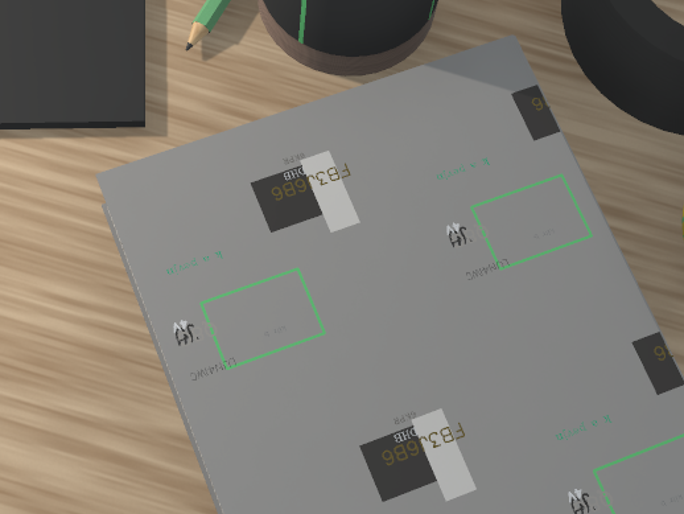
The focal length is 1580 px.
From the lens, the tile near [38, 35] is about 22.1 inches away.
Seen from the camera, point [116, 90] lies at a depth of 21.8 inches.
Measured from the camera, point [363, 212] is 20.5 inches away.
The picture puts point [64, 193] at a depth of 21.4 inches.
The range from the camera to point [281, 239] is 20.3 inches.
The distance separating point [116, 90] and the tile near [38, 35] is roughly 1.4 inches.
